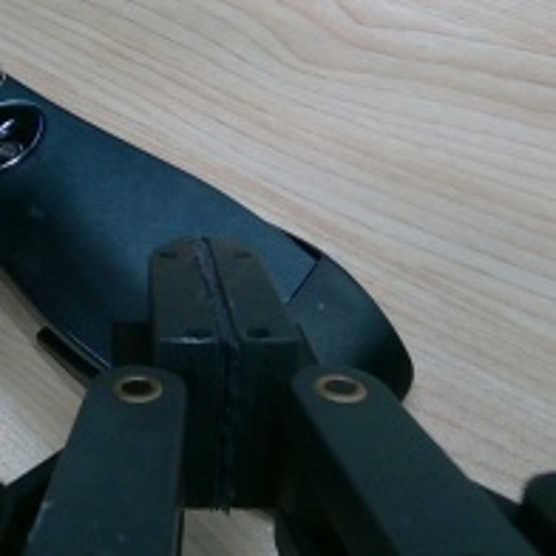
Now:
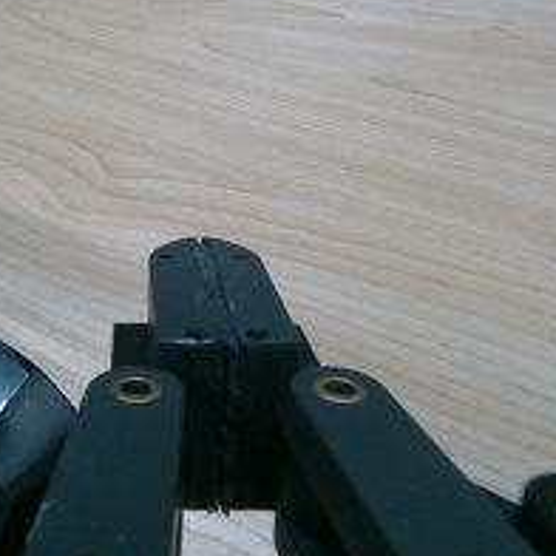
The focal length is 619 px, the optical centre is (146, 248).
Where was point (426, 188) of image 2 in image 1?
out of view
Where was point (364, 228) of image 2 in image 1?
out of view
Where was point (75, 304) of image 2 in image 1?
[329, 186]
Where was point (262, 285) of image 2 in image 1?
on the gripper
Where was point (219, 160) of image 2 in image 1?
[520, 15]
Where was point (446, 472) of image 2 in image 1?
on the gripper
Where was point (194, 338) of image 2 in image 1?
on the gripper
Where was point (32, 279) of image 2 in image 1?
[261, 145]
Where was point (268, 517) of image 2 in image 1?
out of view
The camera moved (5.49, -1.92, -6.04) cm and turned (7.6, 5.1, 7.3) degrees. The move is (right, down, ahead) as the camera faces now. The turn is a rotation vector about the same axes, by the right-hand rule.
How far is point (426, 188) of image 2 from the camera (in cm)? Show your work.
Match in image 1: out of view, so can't triangulate
Depth by eye ≈ 22.8 cm
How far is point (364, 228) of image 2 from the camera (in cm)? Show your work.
Match in image 1: out of view, so can't triangulate
Depth by eye ≈ 21.9 cm
